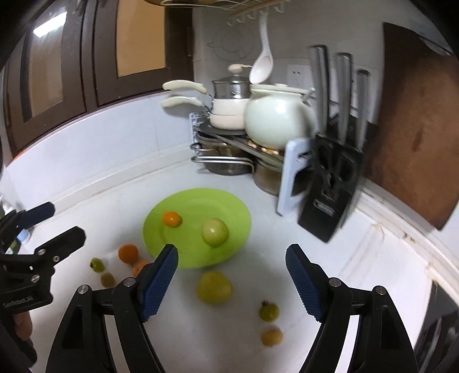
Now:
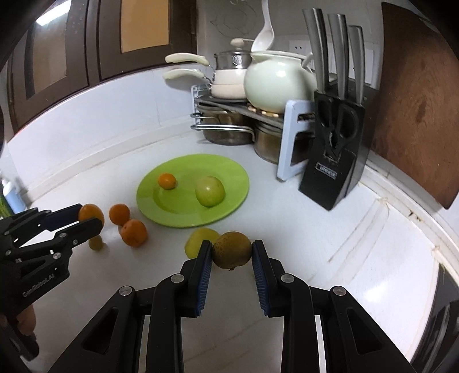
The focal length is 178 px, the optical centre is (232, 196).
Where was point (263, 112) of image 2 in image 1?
[263, 149]
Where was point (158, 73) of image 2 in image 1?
[156, 99]
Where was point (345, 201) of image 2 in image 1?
[341, 231]
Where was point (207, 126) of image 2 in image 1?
[207, 158]
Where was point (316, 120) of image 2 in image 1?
[315, 160]
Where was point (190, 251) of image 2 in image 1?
[202, 294]
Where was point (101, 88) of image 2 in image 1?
[99, 114]
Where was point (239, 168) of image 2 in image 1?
[240, 204]
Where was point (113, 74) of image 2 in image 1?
[111, 100]
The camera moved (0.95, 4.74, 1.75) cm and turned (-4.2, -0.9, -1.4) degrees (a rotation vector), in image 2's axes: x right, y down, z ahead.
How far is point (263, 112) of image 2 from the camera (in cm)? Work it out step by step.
Same point in image 1: (263, 149)
Lens distortion: too large to triangulate
Depth by eye ≈ 31.8 cm
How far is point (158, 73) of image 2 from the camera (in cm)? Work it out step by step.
Same point in image 1: (156, 99)
Lens distortion: too large to triangulate
Depth by eye ≈ 41.6 cm
